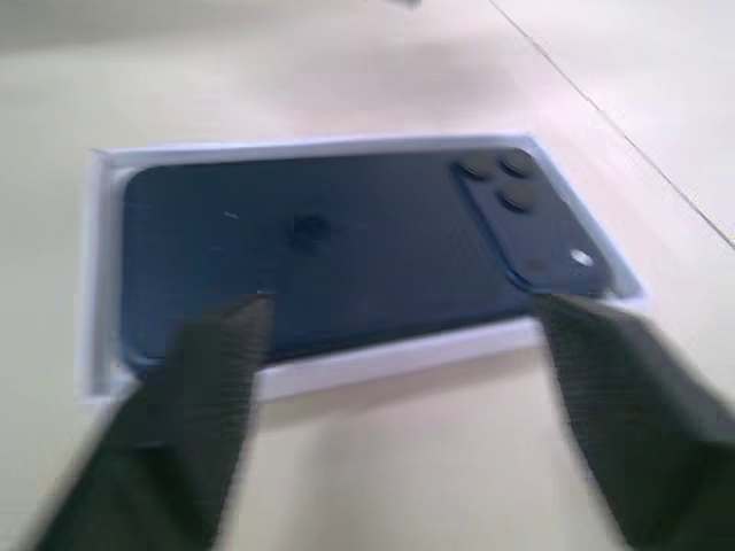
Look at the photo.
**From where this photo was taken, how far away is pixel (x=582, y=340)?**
7.9 cm

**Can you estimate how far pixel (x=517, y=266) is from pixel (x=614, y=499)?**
9.1 cm

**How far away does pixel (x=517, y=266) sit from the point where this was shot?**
15.4 cm

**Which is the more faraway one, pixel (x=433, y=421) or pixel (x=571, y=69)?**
pixel (x=571, y=69)

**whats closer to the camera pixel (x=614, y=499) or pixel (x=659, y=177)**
pixel (x=614, y=499)

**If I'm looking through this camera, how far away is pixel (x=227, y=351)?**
7.6 cm

